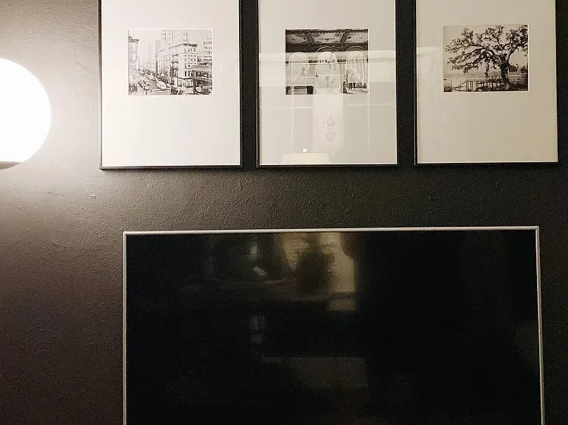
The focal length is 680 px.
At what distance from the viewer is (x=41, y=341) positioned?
7.30 ft

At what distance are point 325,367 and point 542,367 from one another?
59 centimetres

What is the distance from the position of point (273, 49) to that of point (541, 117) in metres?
0.88

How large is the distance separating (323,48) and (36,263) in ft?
3.78

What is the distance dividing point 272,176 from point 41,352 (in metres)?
0.93

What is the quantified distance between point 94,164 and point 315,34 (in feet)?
2.70

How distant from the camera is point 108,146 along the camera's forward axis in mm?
2184

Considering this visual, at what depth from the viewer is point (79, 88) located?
2.22 m

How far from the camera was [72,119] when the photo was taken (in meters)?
2.22

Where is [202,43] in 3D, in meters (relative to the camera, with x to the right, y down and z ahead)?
(-0.26, -0.54, 2.17)

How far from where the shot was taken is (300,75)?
2.17 metres

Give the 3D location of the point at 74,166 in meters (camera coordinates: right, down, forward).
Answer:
(-0.67, -0.15, 2.23)

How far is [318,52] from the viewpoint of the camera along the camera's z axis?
216cm

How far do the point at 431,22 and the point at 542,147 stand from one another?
1.73 feet

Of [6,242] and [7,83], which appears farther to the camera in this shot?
[6,242]

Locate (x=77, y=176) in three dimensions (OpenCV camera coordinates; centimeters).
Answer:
(-66, -12, 223)

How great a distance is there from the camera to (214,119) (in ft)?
7.13

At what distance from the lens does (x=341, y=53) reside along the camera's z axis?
7.08ft

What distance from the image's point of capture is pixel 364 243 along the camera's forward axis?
6.26 feet
